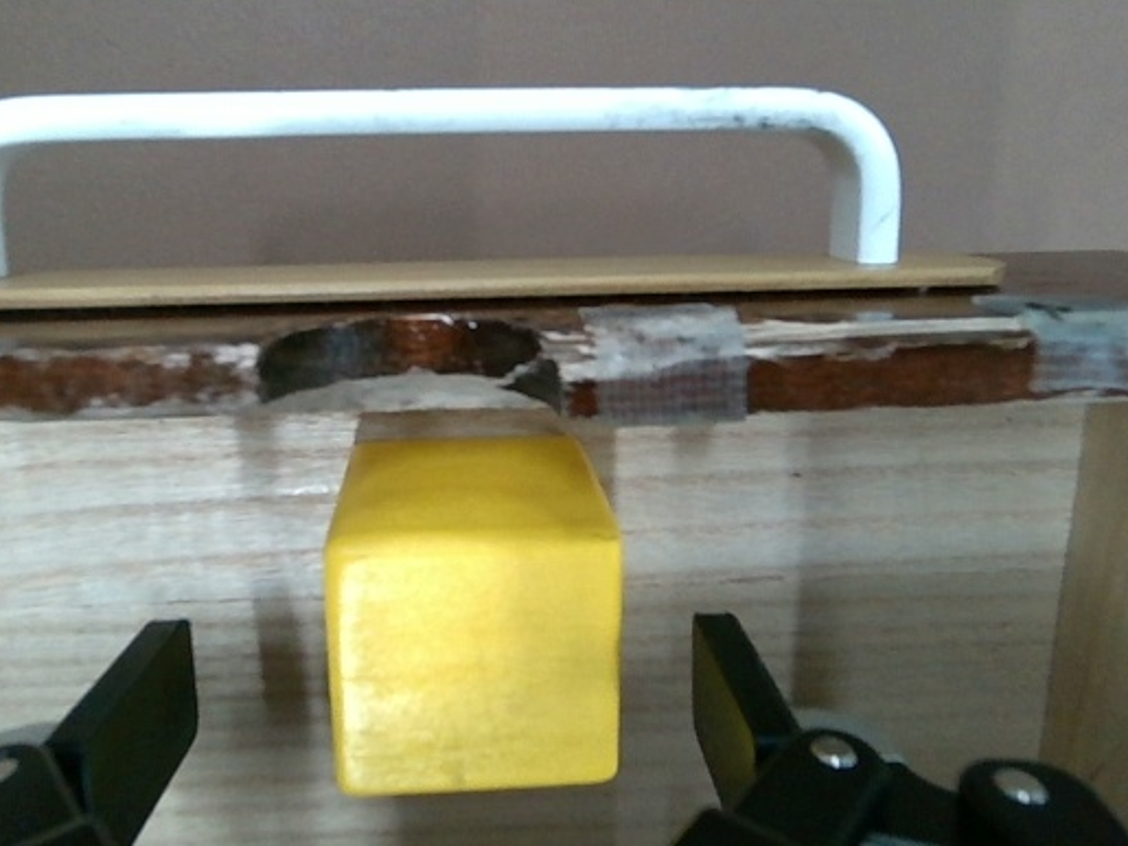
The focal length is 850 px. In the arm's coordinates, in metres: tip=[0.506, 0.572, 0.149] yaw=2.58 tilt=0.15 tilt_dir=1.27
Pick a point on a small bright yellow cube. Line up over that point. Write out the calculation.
Small bright yellow cube: at (474, 608)
Where the gripper would land: (444, 632)
Offset right in the image: about 0.006 m
Offset up in the image: about 0.019 m
Image right, in the arm's axes = (cos(yaw), sin(yaw)) = (cos(2.58), sin(2.58)) = (-0.846, 0.533)
Image up, in the arm's axes = (-sin(yaw), cos(yaw)) = (-0.533, -0.846)
Move = offset right * image right + offset up * image up = 0.006 * (-0.846, 0.533) + 0.019 * (-0.533, -0.846) = (-0.015, -0.013) m
Target = tip + move = (0.506, 0.572) + (-0.015, -0.013) = (0.491, 0.559) m
Distance to move = sqrt((-0.015)^2 + (-0.013)^2) = 0.01985 m
Lined up already (within 0.02 m)? 0.01985 < 0.02, so yes
